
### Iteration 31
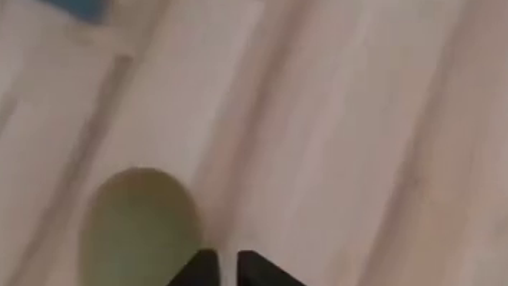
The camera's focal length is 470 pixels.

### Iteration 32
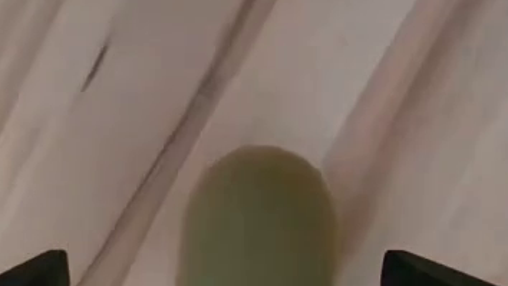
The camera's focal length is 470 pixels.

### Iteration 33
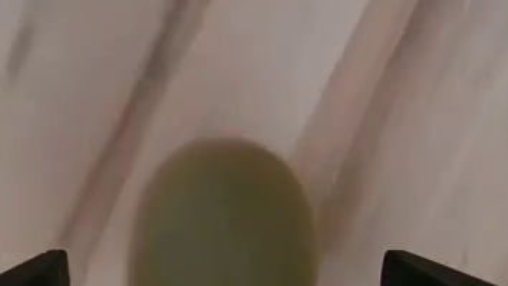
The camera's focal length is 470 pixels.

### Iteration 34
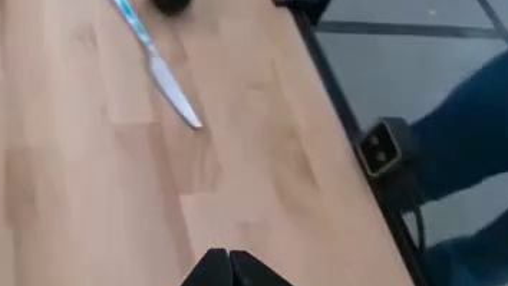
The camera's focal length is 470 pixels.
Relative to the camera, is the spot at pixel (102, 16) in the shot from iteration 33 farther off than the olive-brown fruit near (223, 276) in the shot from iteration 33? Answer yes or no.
yes
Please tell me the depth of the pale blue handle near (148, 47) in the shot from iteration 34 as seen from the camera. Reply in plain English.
Maybe 19.1 inches.
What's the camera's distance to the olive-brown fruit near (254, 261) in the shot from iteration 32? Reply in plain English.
The depth is 5.0 inches.
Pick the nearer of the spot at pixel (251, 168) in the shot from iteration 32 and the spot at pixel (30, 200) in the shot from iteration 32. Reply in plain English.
That would be the spot at pixel (251, 168) in the shot from iteration 32.
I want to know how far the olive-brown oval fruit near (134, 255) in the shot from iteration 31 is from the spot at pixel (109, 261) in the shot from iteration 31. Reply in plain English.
My estimate is 0.4 inches.
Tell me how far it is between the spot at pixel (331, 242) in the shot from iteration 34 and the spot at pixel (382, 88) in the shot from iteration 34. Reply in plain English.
Around 63.8 inches.
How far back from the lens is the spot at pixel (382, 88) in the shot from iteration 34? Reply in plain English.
Looks like 77.2 inches.
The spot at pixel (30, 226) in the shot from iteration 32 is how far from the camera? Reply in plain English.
6.5 inches from the camera.
